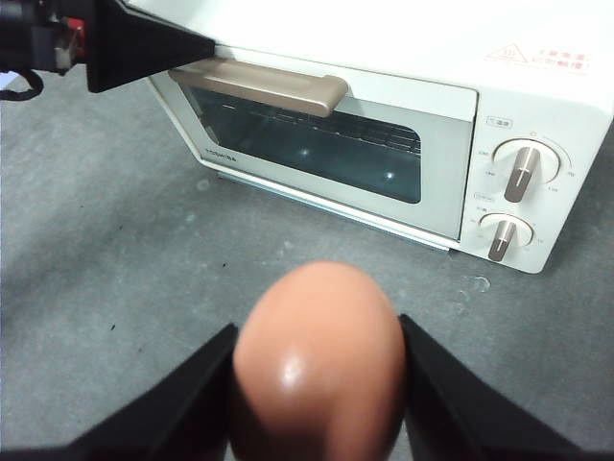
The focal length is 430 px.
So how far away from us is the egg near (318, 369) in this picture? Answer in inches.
About 3.3 inches from the camera.
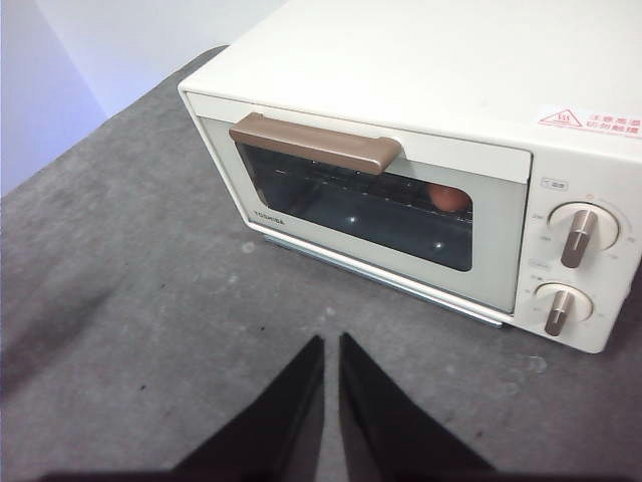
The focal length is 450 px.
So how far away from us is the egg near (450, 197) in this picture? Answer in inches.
About 12.9 inches from the camera.
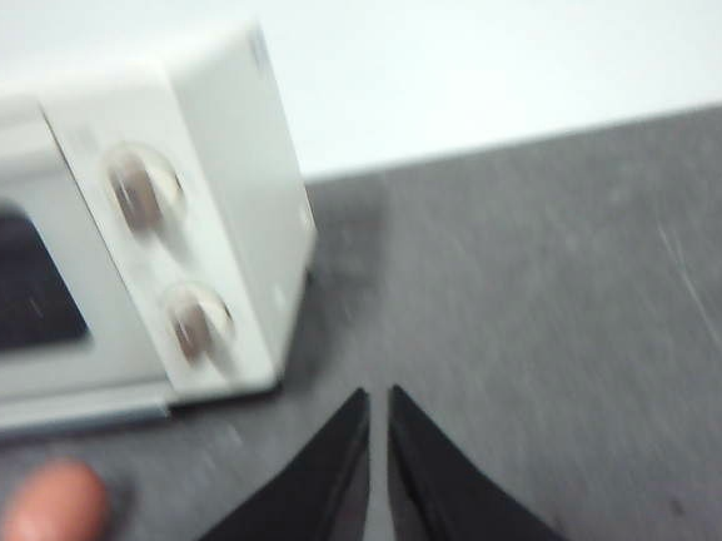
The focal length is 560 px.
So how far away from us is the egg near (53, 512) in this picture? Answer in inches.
About 11.1 inches from the camera.
